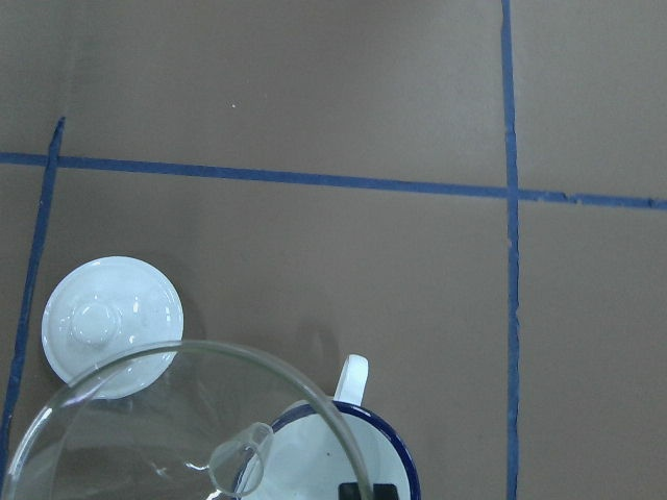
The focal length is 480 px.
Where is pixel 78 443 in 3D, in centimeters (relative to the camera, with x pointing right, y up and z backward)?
(-16.1, -12.1, -30.6)

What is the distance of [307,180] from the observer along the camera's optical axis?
414 millimetres

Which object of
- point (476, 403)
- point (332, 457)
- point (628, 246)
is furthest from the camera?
point (628, 246)

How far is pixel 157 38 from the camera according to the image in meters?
0.43

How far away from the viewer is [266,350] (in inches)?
15.32

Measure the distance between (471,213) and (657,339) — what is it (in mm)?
186

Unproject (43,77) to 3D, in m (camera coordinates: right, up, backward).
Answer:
(-0.253, 0.152, -0.419)

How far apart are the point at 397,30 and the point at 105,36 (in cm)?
26.1

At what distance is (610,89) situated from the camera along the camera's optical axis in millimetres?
440

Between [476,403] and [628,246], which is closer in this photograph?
[476,403]

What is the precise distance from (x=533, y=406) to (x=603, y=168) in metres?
0.22

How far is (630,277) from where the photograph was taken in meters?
0.41

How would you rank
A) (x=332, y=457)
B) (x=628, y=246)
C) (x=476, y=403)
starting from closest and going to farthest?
1. (x=332, y=457)
2. (x=476, y=403)
3. (x=628, y=246)

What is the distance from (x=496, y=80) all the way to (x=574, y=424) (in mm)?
301

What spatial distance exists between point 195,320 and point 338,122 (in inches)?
8.16

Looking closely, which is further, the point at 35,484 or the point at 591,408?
the point at 591,408

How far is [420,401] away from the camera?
15.23 inches

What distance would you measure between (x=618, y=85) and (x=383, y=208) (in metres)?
0.25

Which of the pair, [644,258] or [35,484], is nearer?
[35,484]

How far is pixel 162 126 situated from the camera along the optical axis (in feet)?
1.37

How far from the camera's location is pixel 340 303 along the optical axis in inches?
15.64

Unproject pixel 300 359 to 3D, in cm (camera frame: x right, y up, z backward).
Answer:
(-2.6, -8.7, -38.9)

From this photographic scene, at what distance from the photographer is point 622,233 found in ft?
1.37
